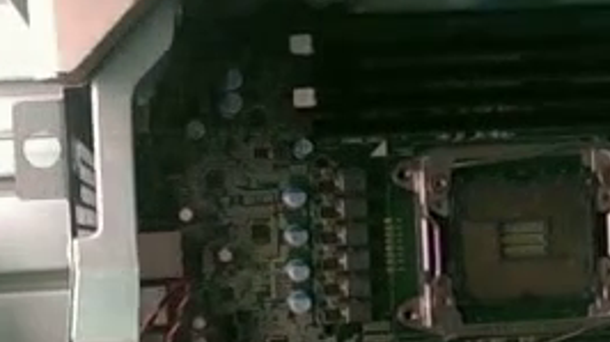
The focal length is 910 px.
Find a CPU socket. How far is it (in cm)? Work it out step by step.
Pixel: (517, 223)
Endpoints: (508, 144), (516, 332)
Apparent span = √((516 - 508)² + (332 - 144)²) = 188 px
Real span ≈ 7.5 cm
Depth = focal length × real span / apparent span = 910 × 7.5 / 188 = 36.3 cm
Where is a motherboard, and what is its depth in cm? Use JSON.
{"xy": [501, 283], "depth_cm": 36.1}
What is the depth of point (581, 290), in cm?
36.2
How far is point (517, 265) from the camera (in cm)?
36.1
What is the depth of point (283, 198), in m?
0.357
